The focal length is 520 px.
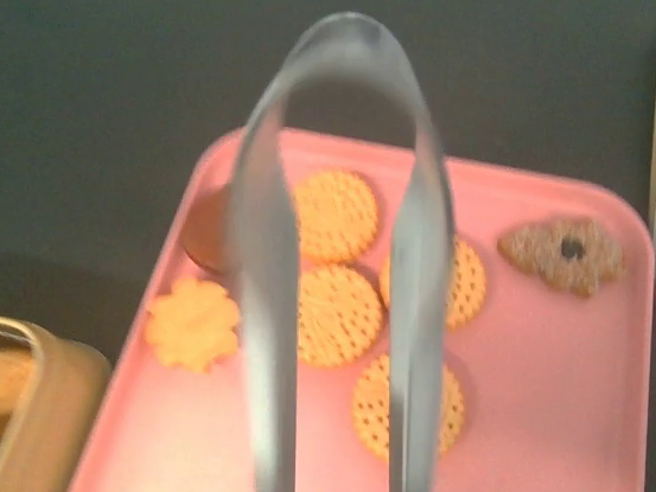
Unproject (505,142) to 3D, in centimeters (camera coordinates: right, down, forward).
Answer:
(9.3, -5.4, 27.0)

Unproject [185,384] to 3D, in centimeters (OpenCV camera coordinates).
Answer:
(-6.4, 6.2, 22.8)

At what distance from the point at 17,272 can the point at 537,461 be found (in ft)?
0.866

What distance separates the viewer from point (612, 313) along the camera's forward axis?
0.228 m

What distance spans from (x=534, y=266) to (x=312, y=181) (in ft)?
0.368

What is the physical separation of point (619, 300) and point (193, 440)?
7.84 inches

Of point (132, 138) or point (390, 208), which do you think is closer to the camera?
point (390, 208)

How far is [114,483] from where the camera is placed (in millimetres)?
215

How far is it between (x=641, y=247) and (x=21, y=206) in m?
0.313

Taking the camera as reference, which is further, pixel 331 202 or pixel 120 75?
pixel 120 75

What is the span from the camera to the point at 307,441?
216mm

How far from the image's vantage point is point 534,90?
0.282 metres

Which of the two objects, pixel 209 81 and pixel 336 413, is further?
pixel 209 81

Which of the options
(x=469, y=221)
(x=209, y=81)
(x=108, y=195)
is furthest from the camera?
(x=209, y=81)

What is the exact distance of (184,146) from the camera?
285 millimetres

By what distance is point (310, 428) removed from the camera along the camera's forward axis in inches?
8.58

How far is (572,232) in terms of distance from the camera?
237mm

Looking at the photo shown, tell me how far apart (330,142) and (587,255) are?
5.30 inches

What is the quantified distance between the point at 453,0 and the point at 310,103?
0.112m

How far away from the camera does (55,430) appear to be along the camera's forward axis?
202 mm

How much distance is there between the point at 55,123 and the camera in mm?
299

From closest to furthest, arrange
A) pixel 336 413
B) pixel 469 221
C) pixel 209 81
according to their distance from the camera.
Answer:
pixel 336 413
pixel 469 221
pixel 209 81

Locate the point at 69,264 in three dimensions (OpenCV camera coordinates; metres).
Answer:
(-0.133, 0.010, 0.263)
